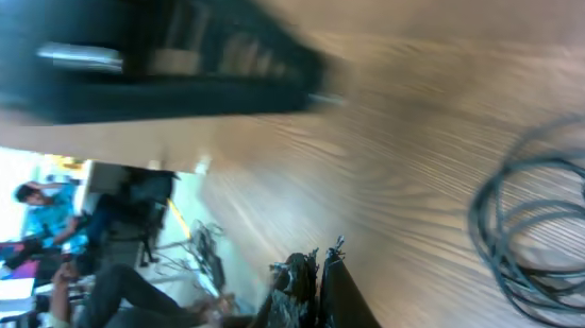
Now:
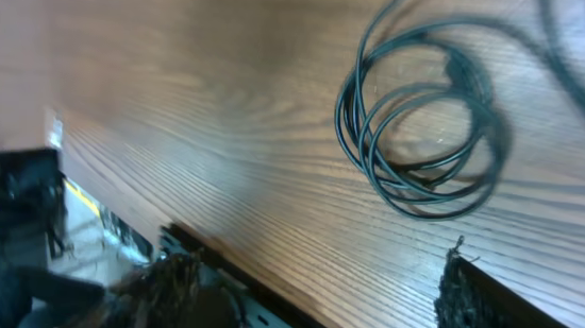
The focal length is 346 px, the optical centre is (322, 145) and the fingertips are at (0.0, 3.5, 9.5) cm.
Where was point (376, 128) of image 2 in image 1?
[508, 230]
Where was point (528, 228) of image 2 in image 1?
out of view
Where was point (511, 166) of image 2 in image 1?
out of view
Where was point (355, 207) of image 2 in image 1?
[472, 296]
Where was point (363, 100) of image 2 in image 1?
[498, 203]
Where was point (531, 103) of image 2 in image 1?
out of view
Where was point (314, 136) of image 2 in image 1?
[441, 222]
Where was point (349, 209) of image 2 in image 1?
[465, 296]
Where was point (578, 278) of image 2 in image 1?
out of view
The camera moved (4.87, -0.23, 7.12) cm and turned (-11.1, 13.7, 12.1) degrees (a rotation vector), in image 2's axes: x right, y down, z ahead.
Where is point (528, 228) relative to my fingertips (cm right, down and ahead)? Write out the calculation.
Match in image 1: out of view, so can't triangulate
Depth ≈ 22.2 cm
Right of the camera = (x - centre x) · depth / focal length = (528 - 322) · 22.2 / 346 = 13.2 cm
Down from the camera = (y - centre y) · depth / focal length = (228 - 145) · 22.2 / 346 = 5.3 cm
From the fingertips = (right, down, depth) - fingertips = (13.2, 5.3, 22.2) - (0.0, 3.5, 9.5) = (13.2, 1.8, 12.7) cm
Is that point where the fingertips would close? no
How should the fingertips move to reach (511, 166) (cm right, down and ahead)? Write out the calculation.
Match in image 1: out of view, so can't triangulate
Depth ≈ 22.3 cm
Right of the camera = (x - centre x) · depth / focal length = (511 - 322) · 22.3 / 346 = 12.2 cm
Down from the camera = (y - centre y) · depth / focal length = (166 - 145) · 22.3 / 346 = 1.4 cm
From the fingertips = (right, down, depth) - fingertips = (12.2, 1.4, 22.3) - (0.0, 3.5, 9.5) = (12.2, -2.1, 12.8) cm
Is that point where the fingertips would close? no
